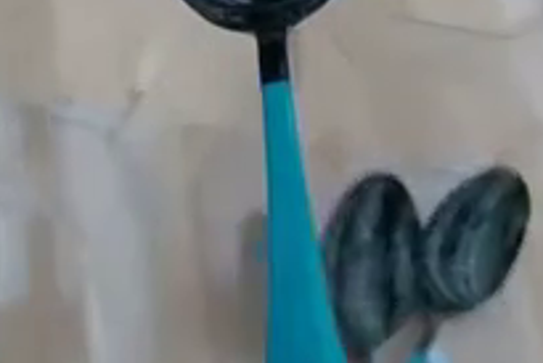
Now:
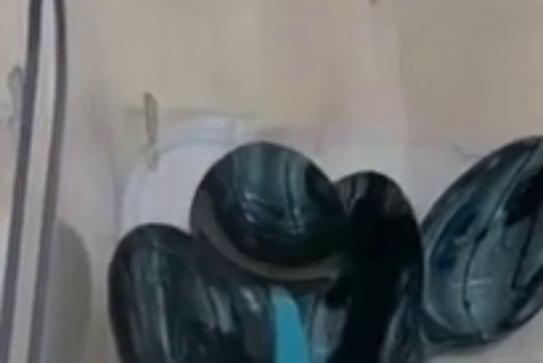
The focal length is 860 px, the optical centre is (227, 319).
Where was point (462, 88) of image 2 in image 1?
[417, 127]
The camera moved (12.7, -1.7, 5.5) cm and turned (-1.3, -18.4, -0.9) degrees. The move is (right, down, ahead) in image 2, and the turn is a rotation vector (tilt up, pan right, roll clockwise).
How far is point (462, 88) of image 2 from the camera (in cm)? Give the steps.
In image 1: (417, 127)
Lens distortion: small
Without the rotation = (417, 127) rotated by (1.3, 18.4, 0.9) degrees = (747, 84)
Parallax in x = 747 − 462 = 285 px
Pixels from centre = 747 − 227 = 520 px
Depth = (focal length × move right − pixels from centre × move ahead) ÷ parallax = (860 × 12.7 − 520 × 5.5) ÷ 285 = (10922 − 2860) ÷ 285 = 8062 ÷ 285 = 28.3 cm
